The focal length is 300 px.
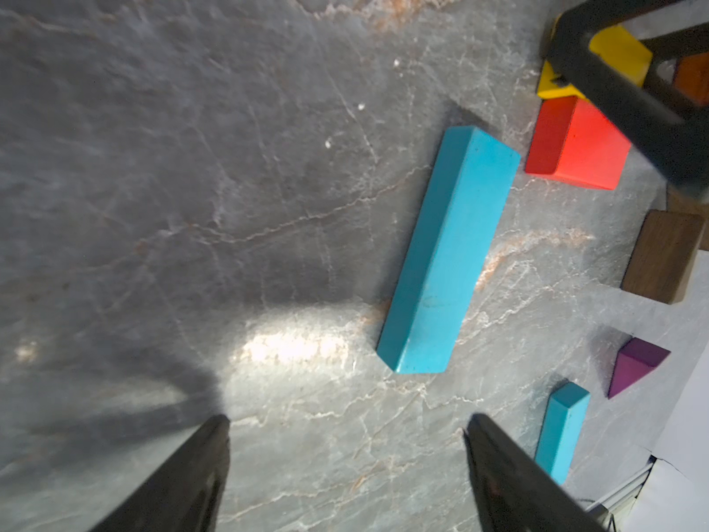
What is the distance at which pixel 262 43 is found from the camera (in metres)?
0.077

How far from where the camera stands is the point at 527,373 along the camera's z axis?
20.8 cm

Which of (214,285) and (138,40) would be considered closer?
(138,40)

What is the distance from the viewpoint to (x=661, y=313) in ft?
1.049

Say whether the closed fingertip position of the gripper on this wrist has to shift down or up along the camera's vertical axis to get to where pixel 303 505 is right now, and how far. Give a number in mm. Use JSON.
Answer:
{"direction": "down", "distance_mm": 52}

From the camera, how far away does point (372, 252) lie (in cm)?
11.4

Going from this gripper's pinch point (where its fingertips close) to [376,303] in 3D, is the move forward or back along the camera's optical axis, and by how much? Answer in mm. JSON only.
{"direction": "forward", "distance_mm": 27}

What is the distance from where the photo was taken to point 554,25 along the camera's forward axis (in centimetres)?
12.6

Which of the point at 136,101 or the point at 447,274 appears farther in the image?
the point at 447,274

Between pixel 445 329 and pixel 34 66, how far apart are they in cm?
13.8

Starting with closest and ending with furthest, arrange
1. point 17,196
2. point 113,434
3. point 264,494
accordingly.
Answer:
point 17,196, point 113,434, point 264,494

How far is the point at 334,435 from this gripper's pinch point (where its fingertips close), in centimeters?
4.2

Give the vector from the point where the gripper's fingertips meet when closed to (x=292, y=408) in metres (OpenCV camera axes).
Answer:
(-0.021, 0.003, 0.021)

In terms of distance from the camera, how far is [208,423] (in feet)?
0.285

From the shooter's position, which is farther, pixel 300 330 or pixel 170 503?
pixel 300 330

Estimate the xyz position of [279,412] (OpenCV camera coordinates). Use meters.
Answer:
(-0.029, 0.052, 0.114)

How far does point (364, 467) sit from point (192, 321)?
0.113 meters

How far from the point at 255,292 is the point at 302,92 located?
58mm

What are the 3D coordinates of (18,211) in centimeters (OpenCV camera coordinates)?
(-7.4, -1.1, 6.3)

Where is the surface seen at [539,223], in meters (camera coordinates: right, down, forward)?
(0.098, -0.021, 0.163)

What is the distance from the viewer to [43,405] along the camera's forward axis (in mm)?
75

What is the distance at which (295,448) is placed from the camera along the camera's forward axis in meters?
0.124

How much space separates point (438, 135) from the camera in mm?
114

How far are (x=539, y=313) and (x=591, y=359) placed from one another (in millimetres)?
116

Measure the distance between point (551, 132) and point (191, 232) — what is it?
147mm

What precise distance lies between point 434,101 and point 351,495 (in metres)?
0.171

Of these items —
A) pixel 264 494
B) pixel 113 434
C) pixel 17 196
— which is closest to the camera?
pixel 17 196
